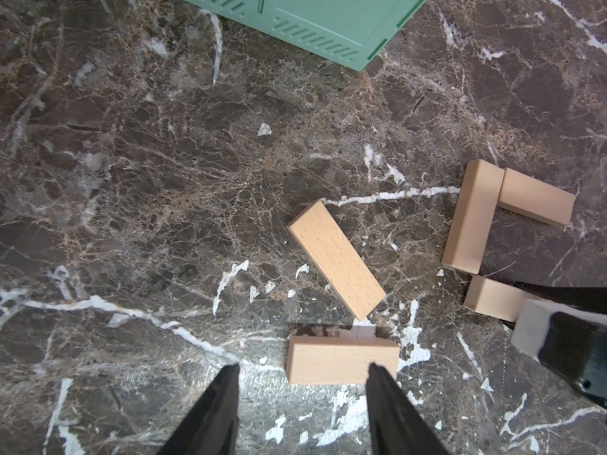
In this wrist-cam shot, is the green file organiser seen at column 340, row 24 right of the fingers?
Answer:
yes
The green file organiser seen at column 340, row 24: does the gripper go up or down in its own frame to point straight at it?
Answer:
up
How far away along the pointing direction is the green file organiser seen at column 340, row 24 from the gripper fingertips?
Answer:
14.2 cm
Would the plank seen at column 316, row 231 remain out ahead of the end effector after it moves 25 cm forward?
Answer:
no
